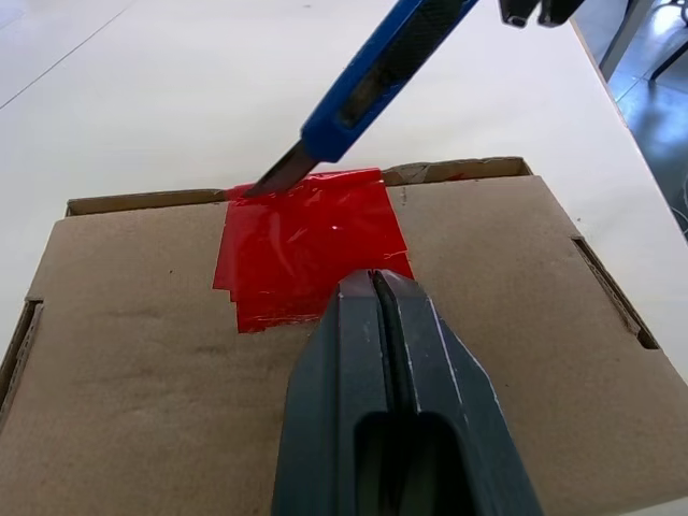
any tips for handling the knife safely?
Hold the handle, avoid the blade.
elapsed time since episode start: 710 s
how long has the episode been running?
The episode has been running for 710 s.
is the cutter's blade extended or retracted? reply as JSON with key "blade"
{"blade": "extended"}
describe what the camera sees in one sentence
A blue utility knife with its blade out is held over a cardboard box with red tape on it, on a white table, with dark gripper fingers in the foreground.
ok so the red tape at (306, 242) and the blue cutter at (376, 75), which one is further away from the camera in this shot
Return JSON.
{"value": "red tape"}
